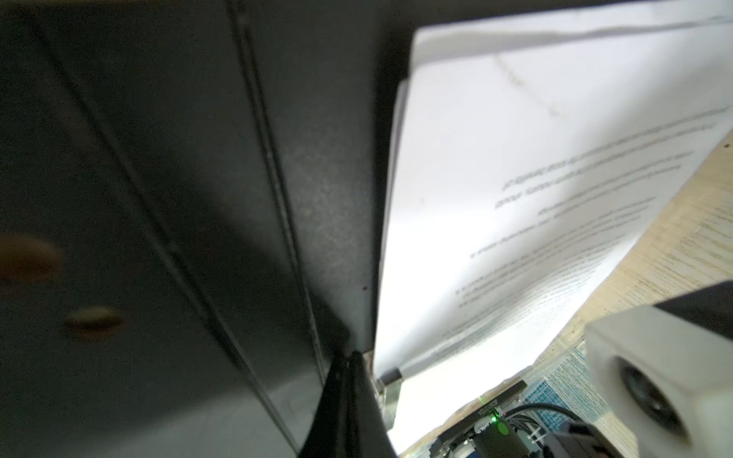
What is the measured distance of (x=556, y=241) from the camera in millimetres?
110

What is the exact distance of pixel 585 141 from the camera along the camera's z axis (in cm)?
7.7

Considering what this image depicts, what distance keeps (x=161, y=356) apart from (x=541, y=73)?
4.42 inches

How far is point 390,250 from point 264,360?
0.178ft

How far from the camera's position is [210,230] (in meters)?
0.053

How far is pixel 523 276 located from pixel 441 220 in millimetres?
77

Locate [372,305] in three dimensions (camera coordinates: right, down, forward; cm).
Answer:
(0.6, 2.8, 9.2)

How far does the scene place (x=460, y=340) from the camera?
0.146m

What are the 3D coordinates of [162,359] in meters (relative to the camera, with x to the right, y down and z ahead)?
(-0.050, 0.033, 0.066)

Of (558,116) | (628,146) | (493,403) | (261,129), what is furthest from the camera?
(493,403)

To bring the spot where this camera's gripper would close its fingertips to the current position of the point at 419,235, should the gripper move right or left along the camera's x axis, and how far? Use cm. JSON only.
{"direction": "right", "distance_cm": 2.0}

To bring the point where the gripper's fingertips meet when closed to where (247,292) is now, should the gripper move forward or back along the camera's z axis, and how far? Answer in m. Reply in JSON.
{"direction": "back", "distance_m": 0.028}

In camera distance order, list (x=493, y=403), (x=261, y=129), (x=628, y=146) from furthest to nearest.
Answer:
(x=493, y=403), (x=628, y=146), (x=261, y=129)

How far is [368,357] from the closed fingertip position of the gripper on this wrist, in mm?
22

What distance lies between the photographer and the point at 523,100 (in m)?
0.059

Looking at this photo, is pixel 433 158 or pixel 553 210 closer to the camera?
pixel 433 158

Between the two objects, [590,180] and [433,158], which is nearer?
[433,158]

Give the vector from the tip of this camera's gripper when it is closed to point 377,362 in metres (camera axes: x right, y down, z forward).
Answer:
(0.011, 0.009, 0.023)

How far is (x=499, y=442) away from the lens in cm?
38.1

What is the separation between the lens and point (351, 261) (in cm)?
7.6

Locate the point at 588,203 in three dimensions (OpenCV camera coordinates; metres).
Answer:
(0.092, -0.007, 0.100)

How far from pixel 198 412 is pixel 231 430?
0.92 inches

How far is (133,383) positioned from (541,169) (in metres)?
0.126

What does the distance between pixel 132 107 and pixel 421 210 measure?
0.061 m

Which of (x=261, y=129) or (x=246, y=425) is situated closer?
(x=261, y=129)

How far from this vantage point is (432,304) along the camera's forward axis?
10.4 cm

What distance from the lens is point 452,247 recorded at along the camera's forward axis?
8.4cm
